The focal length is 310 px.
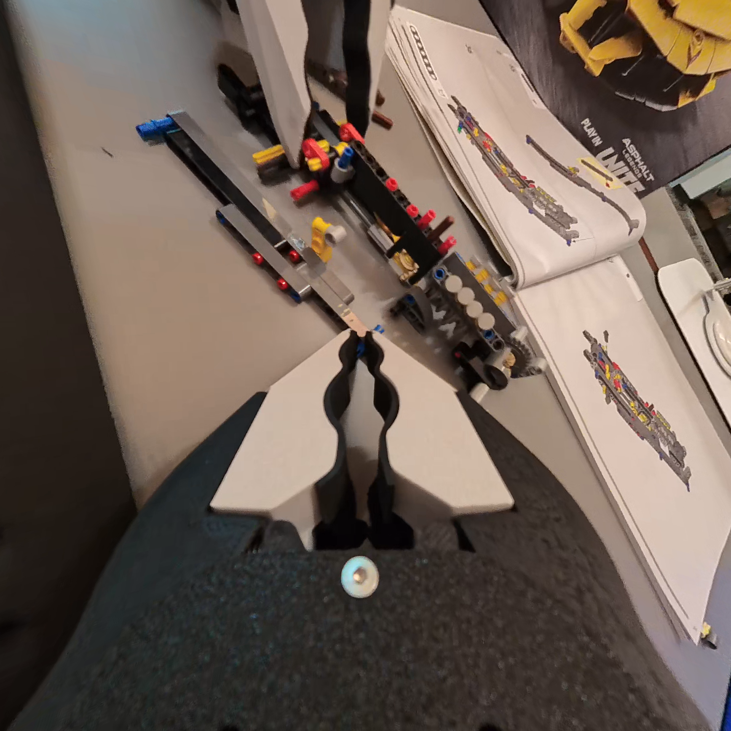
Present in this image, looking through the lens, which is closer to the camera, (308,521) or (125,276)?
(308,521)

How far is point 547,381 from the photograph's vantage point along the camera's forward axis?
0.719ft

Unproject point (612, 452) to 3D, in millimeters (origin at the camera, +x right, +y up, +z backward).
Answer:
(180, -64, -223)

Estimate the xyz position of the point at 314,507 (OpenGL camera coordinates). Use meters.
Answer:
(-0.011, -0.032, -0.069)

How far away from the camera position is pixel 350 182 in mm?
166

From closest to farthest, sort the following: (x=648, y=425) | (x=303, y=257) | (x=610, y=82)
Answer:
(x=303, y=257) → (x=648, y=425) → (x=610, y=82)

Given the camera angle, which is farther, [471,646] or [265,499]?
[265,499]

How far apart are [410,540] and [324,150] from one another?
0.649ft

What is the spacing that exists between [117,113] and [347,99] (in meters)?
0.11

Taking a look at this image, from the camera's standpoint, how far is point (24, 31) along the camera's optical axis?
5.13 inches

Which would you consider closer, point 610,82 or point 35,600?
point 35,600

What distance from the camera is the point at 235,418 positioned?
86 millimetres

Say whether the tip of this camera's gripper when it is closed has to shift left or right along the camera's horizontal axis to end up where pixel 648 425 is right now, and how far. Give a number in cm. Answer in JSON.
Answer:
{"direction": "right", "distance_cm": 23.5}

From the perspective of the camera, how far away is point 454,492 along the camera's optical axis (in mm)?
67

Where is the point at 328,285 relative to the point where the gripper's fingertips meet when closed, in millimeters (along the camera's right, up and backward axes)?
(-18, 26, -3)

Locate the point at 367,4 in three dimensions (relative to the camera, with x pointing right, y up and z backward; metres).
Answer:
(0.001, 0.170, -0.145)

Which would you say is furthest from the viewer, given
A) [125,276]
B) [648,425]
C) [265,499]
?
[648,425]

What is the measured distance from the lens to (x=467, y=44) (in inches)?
11.64

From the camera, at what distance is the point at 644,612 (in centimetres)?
19.7

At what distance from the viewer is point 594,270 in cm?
28.0

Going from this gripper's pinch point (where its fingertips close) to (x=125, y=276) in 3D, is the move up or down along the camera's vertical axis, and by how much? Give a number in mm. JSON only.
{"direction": "up", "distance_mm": 20}

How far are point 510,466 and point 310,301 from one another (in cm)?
11.8

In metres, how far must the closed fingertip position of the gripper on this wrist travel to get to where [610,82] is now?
0.38

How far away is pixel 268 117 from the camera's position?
6.46 inches

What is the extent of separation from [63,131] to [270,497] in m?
0.17

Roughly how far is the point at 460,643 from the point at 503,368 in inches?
5.61

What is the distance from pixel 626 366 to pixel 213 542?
32.5 cm
